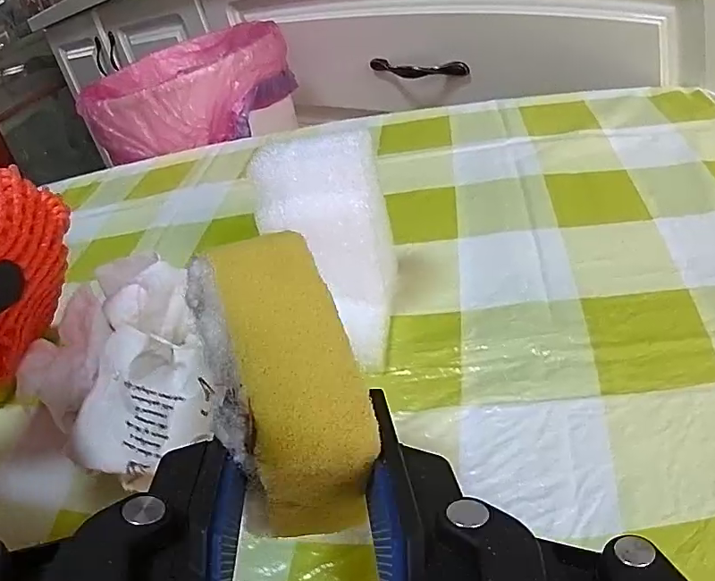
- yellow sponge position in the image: (294,358)
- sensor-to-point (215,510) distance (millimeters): 82
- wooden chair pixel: Not in frame.
